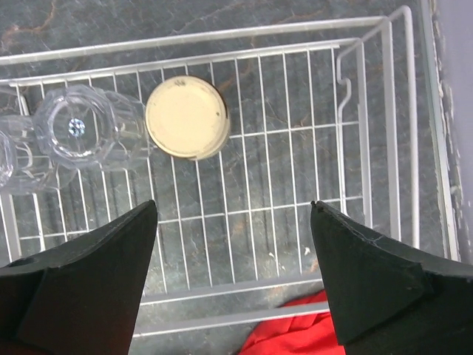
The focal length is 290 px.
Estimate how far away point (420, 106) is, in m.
0.372
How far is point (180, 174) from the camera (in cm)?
36.5
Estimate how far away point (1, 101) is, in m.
0.349
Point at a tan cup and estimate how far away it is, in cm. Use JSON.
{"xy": [185, 117], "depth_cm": 23.0}
